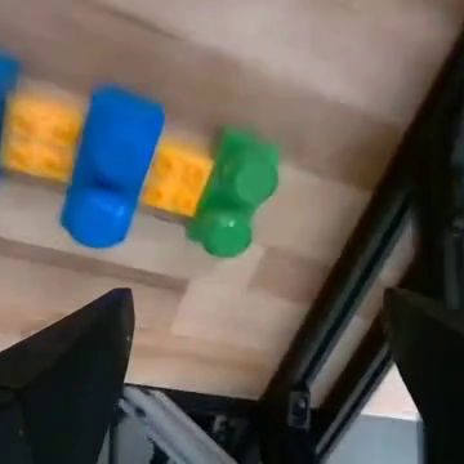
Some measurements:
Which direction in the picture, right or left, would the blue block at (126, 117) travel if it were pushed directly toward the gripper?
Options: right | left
right
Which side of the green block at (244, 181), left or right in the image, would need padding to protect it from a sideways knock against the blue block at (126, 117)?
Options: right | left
left
